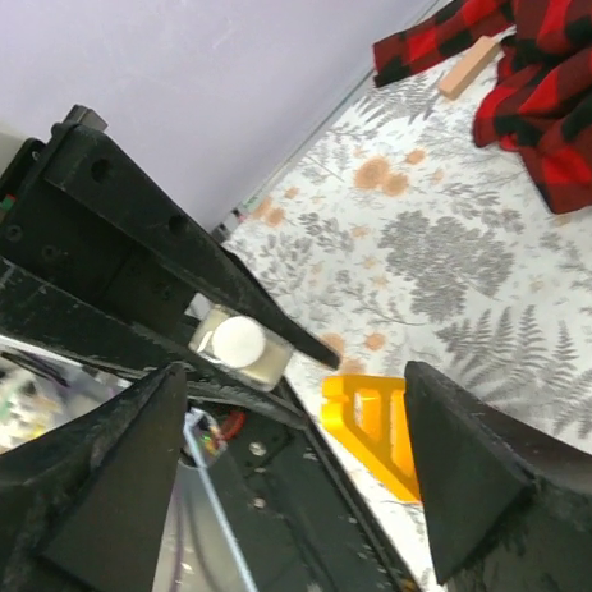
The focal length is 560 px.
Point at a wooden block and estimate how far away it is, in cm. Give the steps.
Location: (481, 53)
Opposite edges: (443, 95), (495, 39)
Size in pixels = √((495 - 443)² + (95 - 39)²) = 76 px
Real size ≈ 8.2 cm
Distance from the camera = focal length · real size / size in pixels = 560 · 8.2 / 76 = 60.4 cm
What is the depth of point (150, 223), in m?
0.188
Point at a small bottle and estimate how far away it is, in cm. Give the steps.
Location: (241, 347)
Opposite edges: (202, 322), (283, 371)
Size in pixels = √((283 - 202)² + (371 - 322)²) = 95 px
Real size ≈ 3.5 cm
Distance from the camera = focal length · real size / size in pixels = 560 · 3.5 / 95 = 20.6 cm
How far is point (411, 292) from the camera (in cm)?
55.7
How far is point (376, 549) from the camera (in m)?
0.475
